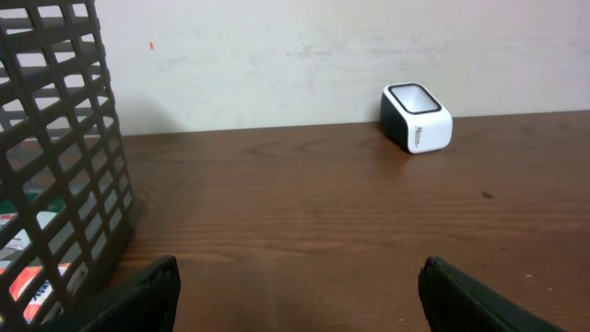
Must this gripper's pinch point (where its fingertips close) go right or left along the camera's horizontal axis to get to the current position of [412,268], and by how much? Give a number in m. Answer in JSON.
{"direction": "right", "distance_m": 0.116}

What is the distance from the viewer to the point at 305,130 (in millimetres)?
594

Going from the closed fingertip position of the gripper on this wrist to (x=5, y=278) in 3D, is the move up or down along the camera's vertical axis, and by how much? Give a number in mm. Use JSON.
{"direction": "down", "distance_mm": 28}

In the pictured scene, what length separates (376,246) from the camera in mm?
327

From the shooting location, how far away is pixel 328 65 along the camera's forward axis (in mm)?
560

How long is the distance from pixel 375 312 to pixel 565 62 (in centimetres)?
67.0

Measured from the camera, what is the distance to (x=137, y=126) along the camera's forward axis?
1.943 ft

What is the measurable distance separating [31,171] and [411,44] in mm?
575

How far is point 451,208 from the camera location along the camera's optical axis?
1.239ft

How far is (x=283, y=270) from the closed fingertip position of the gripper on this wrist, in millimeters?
219

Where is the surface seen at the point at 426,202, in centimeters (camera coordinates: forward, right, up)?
(39.0, 16.8, -4.7)

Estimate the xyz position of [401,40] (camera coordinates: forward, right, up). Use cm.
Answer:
(54.6, 19.1, 23.2)

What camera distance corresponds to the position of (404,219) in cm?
36.3

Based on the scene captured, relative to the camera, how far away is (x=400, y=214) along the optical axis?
14.61 inches

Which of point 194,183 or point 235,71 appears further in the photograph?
point 235,71

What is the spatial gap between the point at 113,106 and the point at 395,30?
1.549ft

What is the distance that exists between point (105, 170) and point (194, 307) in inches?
6.15

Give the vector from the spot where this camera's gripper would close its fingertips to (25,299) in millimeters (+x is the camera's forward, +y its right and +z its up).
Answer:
(84, -164, -46)

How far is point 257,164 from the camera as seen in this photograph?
0.483 m

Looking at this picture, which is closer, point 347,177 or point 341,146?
point 347,177

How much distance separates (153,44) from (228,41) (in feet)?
0.429

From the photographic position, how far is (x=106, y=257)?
29.4 centimetres

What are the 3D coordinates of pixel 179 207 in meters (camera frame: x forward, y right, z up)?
(0.393, -0.156, -0.054)

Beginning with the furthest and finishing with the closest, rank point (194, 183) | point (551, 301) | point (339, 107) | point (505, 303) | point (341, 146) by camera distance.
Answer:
point (339, 107) > point (341, 146) > point (194, 183) > point (551, 301) > point (505, 303)

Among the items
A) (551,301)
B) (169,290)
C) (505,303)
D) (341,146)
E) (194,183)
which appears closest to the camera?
(505,303)

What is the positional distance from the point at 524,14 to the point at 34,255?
761 millimetres
